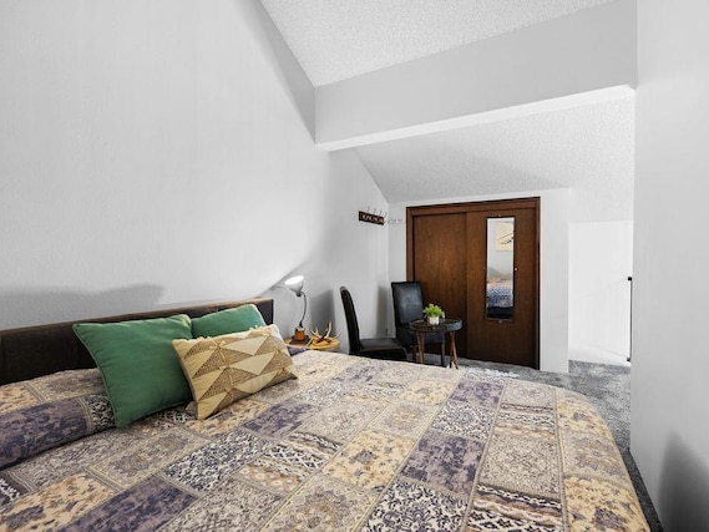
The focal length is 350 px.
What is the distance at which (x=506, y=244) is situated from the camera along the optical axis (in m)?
4.13

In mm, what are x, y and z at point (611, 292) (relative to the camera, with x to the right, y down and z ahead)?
(3195, 325, 4279)

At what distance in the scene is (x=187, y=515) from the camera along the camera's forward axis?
84cm

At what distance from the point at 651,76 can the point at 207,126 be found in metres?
2.53

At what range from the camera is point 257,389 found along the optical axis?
5.22ft

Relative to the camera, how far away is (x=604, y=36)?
212 centimetres

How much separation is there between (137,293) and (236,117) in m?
1.36

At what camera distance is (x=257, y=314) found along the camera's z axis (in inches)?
80.9

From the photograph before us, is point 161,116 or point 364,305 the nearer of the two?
point 161,116

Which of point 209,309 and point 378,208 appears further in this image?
point 378,208

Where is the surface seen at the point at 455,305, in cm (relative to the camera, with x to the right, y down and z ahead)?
(131, 51, 448)

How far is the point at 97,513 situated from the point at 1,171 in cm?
144

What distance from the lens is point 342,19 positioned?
8.75ft

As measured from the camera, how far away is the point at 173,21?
212cm

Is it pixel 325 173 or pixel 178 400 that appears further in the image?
pixel 325 173

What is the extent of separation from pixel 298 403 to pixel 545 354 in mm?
3340

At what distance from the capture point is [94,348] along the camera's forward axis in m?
1.38

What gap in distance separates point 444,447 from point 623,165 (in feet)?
11.1

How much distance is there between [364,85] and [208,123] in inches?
54.3

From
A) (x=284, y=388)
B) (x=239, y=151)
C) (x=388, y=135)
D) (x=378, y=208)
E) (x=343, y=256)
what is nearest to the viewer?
(x=284, y=388)

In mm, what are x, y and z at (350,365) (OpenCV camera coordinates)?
(-20, 581, 2038)

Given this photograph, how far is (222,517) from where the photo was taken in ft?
2.71

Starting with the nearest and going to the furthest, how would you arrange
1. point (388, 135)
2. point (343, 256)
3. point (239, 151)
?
point (239, 151)
point (388, 135)
point (343, 256)
